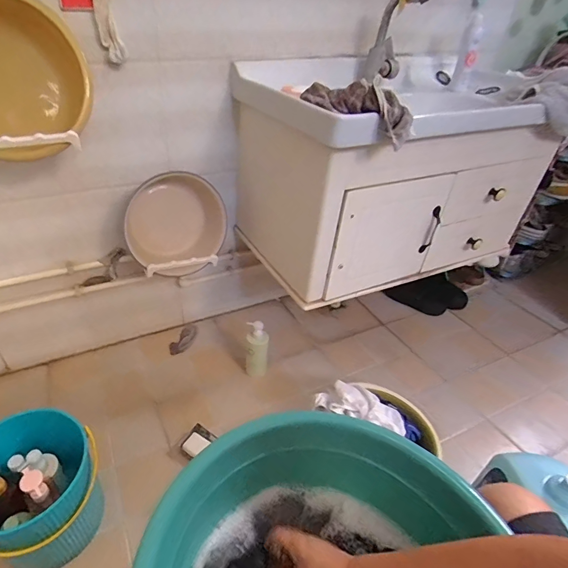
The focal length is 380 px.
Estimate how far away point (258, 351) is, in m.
1.18
